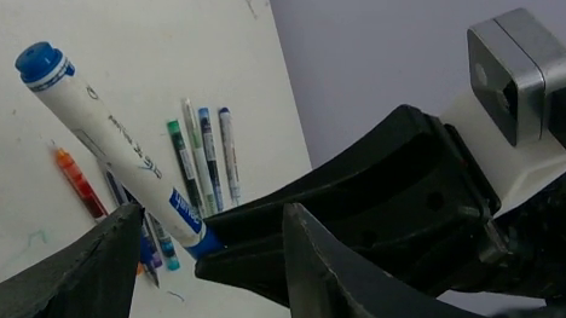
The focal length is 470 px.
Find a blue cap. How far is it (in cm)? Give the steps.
Pixel: (39, 58)
Opposite edges: (21, 75), (52, 47)
Size in the image = sqrt((52 - 21)^2 + (75 - 47)^2) = 42 px
Physical size: about 1.4 cm
Distance = focal length * physical size / size in the image = 470 * 1.4 / 42 = 15.7 cm
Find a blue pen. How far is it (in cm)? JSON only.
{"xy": [206, 126], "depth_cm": 50.8}
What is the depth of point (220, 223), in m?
0.24
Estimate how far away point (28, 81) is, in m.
0.15
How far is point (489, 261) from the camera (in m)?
0.19
